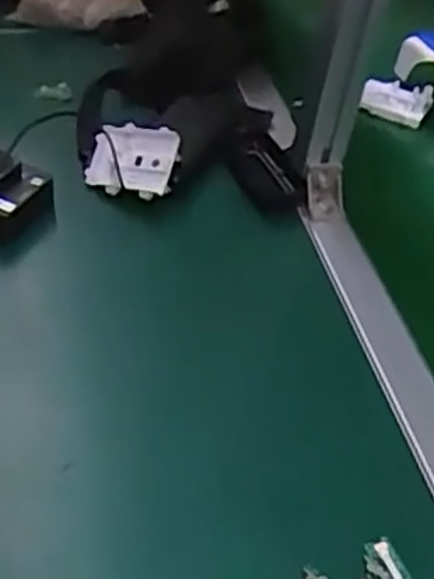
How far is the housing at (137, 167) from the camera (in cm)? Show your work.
Endpoints: (89, 159), (177, 159)
Actual size ≈ 8.6 cm
Size in the image = 177 − 89 = 88 px
Focal length ≈ 810 px
Distance from the camera = focal length × actual size ÷ size in the image = 810 × 8.6 ÷ 88 = 79.2 cm
